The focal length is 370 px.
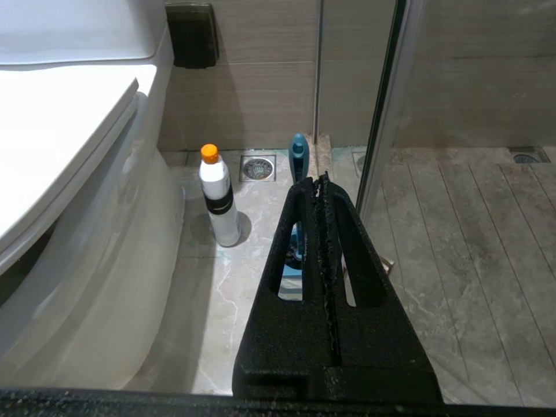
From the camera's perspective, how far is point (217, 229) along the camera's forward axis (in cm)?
78.1

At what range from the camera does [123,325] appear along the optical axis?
1.915 ft

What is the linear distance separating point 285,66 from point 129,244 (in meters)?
0.51

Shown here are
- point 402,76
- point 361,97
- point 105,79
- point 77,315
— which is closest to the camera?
point 402,76

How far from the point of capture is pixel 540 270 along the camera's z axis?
29.13 inches

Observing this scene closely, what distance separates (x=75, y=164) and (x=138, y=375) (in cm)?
40.9

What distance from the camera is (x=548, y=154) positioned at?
945mm

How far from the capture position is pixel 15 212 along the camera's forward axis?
0.39m

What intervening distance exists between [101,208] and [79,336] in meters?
0.16

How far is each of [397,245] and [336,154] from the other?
0.30 m

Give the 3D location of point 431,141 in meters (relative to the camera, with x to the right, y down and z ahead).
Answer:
(0.401, -0.175, 0.973)

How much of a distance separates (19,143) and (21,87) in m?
0.15

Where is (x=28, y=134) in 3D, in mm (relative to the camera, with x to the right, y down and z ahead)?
(-319, -95, 476)

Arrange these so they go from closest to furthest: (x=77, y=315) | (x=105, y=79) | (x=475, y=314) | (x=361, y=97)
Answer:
(x=77, y=315) → (x=105, y=79) → (x=475, y=314) → (x=361, y=97)

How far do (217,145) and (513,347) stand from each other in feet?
2.60

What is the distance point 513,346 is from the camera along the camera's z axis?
65.5 centimetres

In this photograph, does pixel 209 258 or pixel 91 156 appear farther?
pixel 209 258

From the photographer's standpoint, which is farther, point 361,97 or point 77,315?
point 361,97

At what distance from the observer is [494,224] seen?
31.99 inches

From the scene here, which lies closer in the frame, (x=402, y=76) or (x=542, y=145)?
(x=402, y=76)

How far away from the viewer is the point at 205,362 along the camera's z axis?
677 mm

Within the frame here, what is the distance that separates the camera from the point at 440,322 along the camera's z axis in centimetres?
68.4

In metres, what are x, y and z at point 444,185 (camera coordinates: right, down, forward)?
(0.403, -0.057, 0.903)
